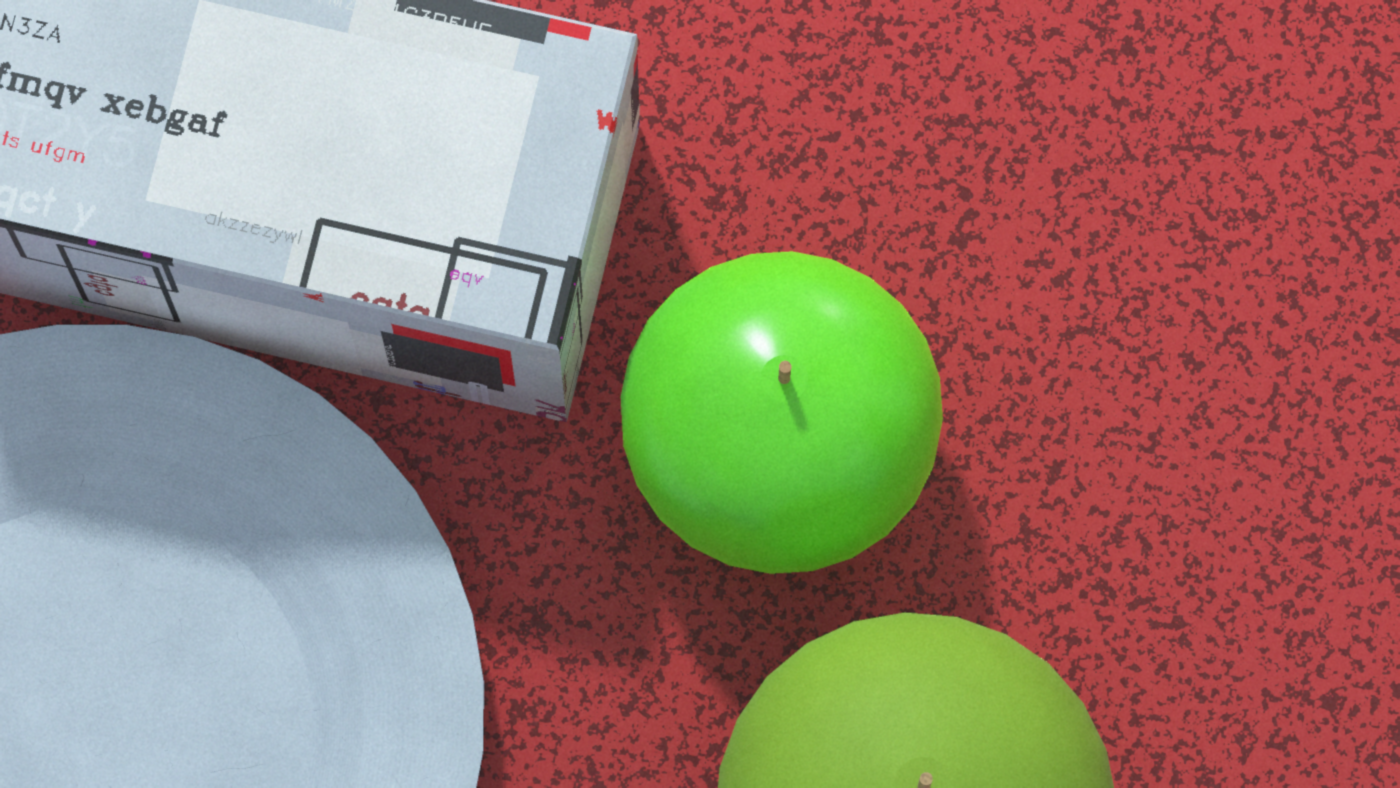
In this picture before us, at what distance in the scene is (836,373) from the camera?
1004 millimetres

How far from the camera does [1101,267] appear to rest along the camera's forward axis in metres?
1.072

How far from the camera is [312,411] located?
1.048 metres

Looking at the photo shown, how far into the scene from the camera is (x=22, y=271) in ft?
3.423

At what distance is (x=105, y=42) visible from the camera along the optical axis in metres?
1.012

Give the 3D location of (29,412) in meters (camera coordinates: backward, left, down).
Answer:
(-1.052, 0.142, 0.004)

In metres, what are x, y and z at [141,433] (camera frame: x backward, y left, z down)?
(-1.052, 0.119, 0.008)

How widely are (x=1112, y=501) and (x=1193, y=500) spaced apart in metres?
0.017

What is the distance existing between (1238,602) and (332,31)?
0.228 metres

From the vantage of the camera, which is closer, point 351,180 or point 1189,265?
point 351,180

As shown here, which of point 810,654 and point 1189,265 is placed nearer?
point 810,654

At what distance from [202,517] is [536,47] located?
128mm

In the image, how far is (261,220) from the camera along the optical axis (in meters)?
1.004

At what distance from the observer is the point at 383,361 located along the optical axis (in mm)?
1047

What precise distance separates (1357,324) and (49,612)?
28.7 centimetres

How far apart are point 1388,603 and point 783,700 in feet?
0.482

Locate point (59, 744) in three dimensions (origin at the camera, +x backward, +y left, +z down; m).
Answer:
(-1.044, 0.135, 0.074)

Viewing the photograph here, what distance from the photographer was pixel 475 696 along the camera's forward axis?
40.71 inches

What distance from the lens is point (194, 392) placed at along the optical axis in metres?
1.051

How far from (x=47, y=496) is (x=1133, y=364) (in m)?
0.234
